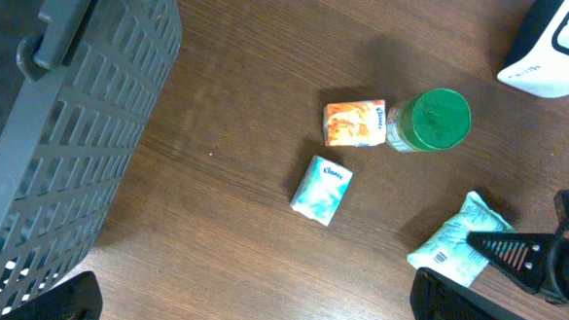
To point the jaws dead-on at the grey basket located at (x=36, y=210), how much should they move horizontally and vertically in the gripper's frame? 14.9 cm to the left, 4.1 cm down.
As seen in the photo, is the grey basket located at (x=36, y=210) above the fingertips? Yes.
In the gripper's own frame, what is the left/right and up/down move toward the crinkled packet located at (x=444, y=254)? 23.9 cm to the right, 19.6 cm down.
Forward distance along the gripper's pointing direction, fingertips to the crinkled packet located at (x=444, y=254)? About 24.7 cm.
